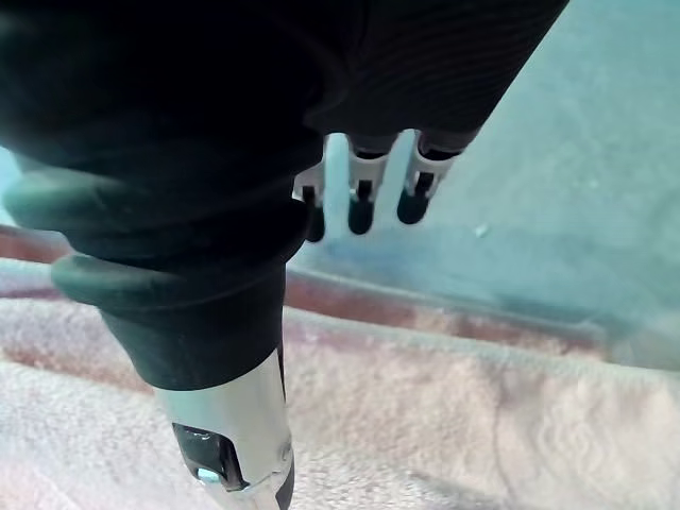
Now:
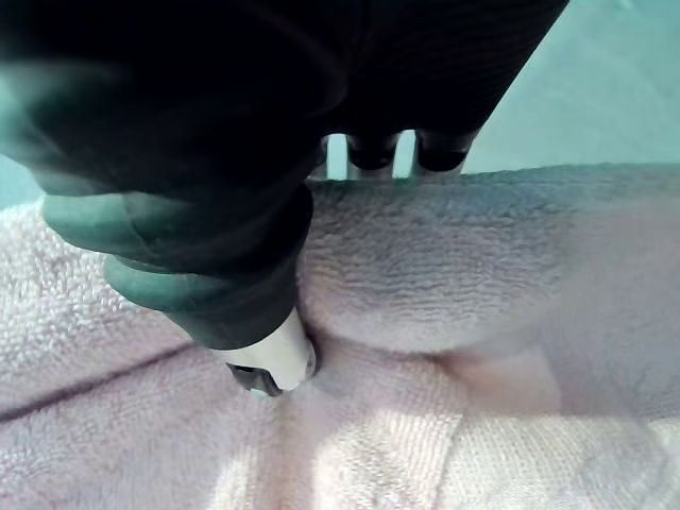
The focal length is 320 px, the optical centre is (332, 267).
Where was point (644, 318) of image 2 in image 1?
out of view
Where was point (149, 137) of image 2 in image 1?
on the gripper
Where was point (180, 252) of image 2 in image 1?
on the gripper
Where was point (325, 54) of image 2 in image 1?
on the gripper
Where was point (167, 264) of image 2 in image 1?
on the gripper
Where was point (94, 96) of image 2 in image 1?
on the gripper
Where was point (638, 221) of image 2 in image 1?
out of view
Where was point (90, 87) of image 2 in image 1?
on the gripper
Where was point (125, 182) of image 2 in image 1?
on the gripper
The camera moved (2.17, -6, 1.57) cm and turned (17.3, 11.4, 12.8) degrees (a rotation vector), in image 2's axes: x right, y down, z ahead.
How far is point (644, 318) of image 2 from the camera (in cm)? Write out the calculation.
In image 1: out of view, so can't triangulate
Depth by eye ≈ 13.7 cm
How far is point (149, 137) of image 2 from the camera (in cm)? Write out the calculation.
In image 1: it moves with the camera, so can't triangulate
Depth by eye ≈ 4.5 cm
